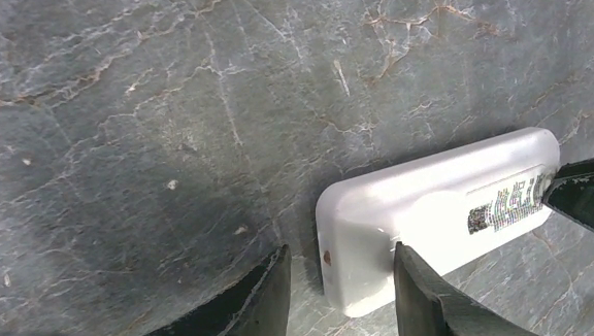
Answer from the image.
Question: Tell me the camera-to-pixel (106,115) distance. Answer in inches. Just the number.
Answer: 4.7

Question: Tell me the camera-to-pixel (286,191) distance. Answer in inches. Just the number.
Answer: 5.9

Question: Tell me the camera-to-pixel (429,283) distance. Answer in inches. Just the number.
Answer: 4.0

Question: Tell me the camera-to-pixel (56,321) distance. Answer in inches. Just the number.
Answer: 4.7

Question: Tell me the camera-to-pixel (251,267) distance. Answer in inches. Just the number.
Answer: 5.8

